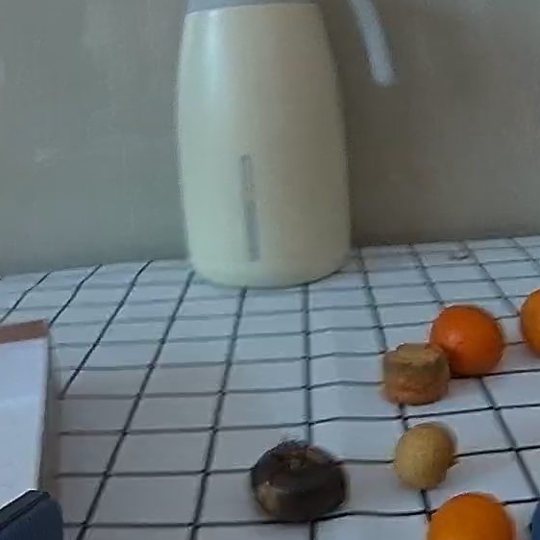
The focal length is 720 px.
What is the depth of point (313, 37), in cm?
51.3
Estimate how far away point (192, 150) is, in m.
0.532
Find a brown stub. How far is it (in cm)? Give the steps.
Position in the image: (413, 374)
Opposite edges: (381, 375), (450, 375)
Size in the image = 450 − 381 = 69 px
Real size ≈ 3.6 cm
Distance from the camera = focal length × real size ÷ size in the image = 720 × 3.6 ÷ 69 = 37.6 cm
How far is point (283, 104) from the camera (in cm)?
50.8
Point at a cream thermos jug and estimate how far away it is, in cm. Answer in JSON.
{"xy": [262, 113], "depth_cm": 50.6}
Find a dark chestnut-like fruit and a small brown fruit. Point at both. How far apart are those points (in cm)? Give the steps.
Dark chestnut-like fruit: at (298, 479), depth ≈ 27.7 cm
Small brown fruit: at (422, 454), depth ≈ 28.7 cm
Offset across the image ≈ 5.1 cm
Depth offset = 28.7 − 27.7 = 1.0 cm
Straight-line distance = √(offset across the image² + depth offset²) = √(5.1² + 1.0²) = 5.2 cm
